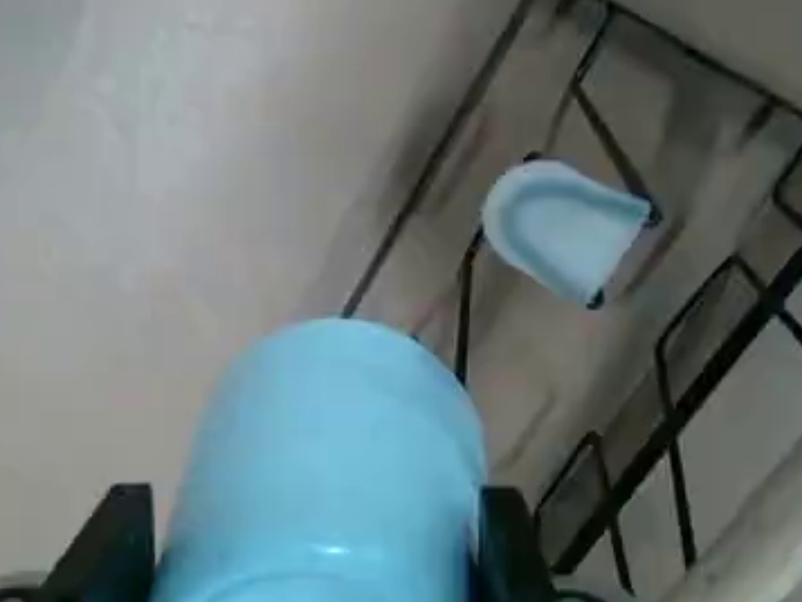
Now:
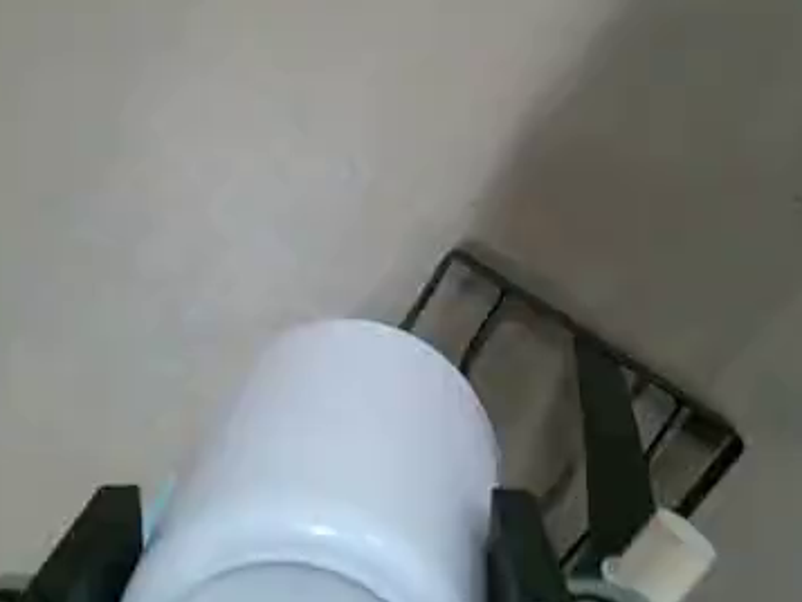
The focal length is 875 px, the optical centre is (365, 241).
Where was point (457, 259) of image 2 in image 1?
out of view
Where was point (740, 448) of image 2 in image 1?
out of view
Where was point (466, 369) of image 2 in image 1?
[562, 114]
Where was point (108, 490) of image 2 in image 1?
on the gripper
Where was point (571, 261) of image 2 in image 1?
out of view
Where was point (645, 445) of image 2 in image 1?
[767, 185]
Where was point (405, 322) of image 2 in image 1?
[489, 63]
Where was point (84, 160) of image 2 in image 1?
out of view
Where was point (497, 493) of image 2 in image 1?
on the gripper
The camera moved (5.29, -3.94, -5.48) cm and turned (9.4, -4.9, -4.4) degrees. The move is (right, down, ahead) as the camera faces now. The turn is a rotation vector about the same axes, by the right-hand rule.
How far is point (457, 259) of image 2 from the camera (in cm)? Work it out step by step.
In image 1: out of view, so can't triangulate
Depth by eye ≈ 33.8 cm
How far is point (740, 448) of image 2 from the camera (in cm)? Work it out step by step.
In image 1: out of view, so can't triangulate
Depth by eye ≈ 32.9 cm
